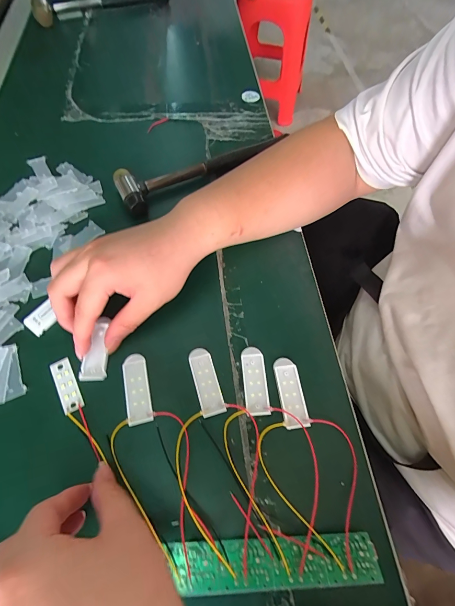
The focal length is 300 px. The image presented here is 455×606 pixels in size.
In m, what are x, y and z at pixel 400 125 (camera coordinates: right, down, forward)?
(0.162, -0.166, 0.280)

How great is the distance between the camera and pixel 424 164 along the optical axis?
295 mm

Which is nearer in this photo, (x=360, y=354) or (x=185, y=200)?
(x=185, y=200)

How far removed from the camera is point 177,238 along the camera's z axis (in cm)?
24.9

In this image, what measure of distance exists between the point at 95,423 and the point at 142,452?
4.6cm

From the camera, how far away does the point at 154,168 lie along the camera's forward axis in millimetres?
460

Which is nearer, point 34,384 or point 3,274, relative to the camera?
point 34,384

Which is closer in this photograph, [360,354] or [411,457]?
[411,457]

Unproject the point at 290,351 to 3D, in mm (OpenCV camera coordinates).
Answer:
(59, 45, 284)

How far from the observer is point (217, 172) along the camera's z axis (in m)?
0.372

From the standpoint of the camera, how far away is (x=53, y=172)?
36.0 cm

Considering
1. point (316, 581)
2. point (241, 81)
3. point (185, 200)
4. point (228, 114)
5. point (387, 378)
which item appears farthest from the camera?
point (241, 81)

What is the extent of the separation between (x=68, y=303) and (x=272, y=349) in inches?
7.25

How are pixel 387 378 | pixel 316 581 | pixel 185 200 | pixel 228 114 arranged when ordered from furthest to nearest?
1. pixel 228 114
2. pixel 387 378
3. pixel 185 200
4. pixel 316 581

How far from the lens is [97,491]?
0.661 ft

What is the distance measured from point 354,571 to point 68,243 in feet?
1.214

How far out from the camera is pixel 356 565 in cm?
20.5

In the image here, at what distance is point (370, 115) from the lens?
29.8cm

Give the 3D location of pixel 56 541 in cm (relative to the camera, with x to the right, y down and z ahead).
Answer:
(-8.6, 12.0, 15.3)

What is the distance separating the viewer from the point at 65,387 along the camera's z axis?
258 millimetres

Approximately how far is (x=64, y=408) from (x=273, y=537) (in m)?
0.188

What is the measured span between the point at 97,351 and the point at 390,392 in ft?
0.960

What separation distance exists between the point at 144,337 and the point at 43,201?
201mm
